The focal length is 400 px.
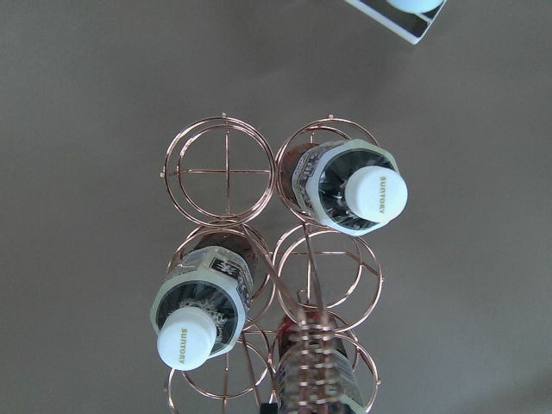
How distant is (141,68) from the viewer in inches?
17.72

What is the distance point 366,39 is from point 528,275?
315 mm

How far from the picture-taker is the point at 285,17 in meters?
0.443

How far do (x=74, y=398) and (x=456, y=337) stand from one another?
44.0cm

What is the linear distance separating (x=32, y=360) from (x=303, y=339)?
0.363 m

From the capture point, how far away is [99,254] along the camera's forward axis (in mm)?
456

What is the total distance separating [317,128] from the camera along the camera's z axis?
1.445 feet

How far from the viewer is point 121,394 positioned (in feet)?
1.506

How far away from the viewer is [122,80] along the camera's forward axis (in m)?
0.451

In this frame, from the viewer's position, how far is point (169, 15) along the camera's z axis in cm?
44.8

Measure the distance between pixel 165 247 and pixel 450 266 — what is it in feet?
1.049

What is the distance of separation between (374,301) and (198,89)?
12.08 inches

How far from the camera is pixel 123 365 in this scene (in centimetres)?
45.8

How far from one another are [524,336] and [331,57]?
14.84 inches

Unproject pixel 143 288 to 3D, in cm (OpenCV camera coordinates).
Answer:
(-15.1, 9.0, 45.6)

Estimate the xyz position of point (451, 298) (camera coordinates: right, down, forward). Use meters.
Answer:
(0.194, 0.099, 0.445)

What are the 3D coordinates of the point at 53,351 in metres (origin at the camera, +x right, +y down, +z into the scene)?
(-0.257, 0.164, 0.460)

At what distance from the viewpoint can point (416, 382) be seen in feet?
1.472
